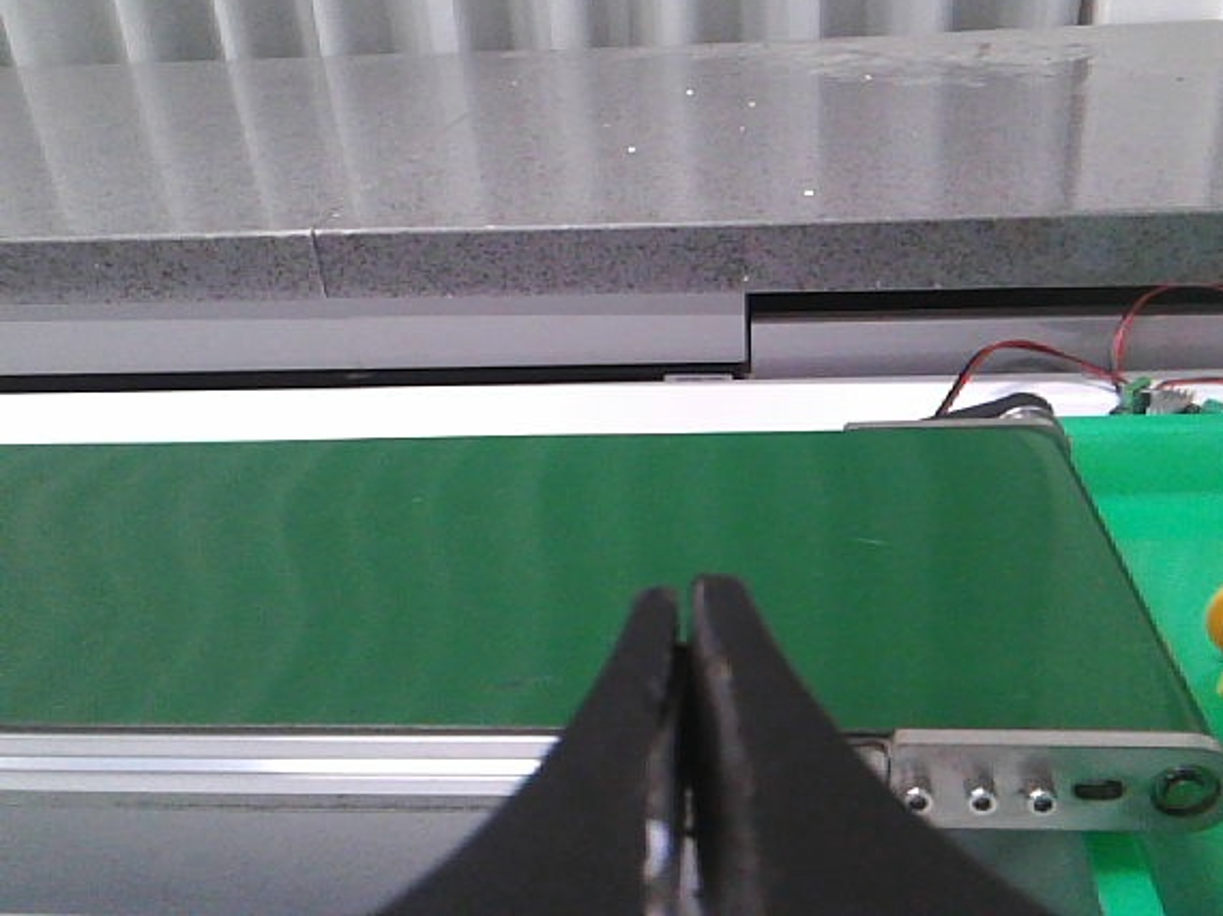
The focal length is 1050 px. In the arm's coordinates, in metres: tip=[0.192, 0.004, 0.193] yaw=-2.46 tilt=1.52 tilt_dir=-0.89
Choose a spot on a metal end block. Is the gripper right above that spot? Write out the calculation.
Metal end block: at (1043, 794)
Spot straight below the gripper: below the picture
Error right in the picture: about 0.073 m
Error up in the picture: about 0.095 m
Picture right, in the arm's axes = (cos(yaw), sin(yaw)) = (cos(-2.46), sin(-2.46)) = (-0.777, -0.630)
Picture up, in the arm's axes = (-sin(yaw), cos(yaw)) = (0.630, -0.777)
Move = error right * picture right + error up * picture up = 0.073 * (-0.777, -0.630) + 0.095 * (0.630, -0.777) = (0.003, -0.120) m
New position = tip + move = (0.192, 0.004) + (0.003, -0.120) = (0.195, -0.116) m
Length of the move = sqrt(0.003^2 + (-0.120)^2) = 0.120 m
Lined up (within 0.02 m)? 0.120 >= 0.02, so no
